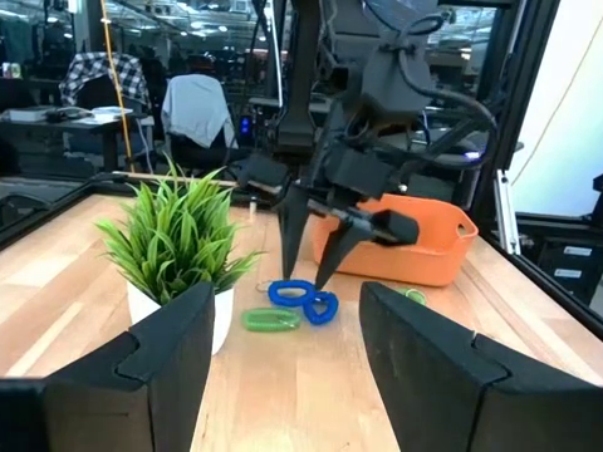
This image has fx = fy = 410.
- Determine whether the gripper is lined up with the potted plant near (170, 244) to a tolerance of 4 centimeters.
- No
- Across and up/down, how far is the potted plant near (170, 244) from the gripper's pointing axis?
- 7.1 centimeters to the left, then 5.4 centimeters down
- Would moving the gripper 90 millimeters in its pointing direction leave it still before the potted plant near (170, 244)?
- Yes
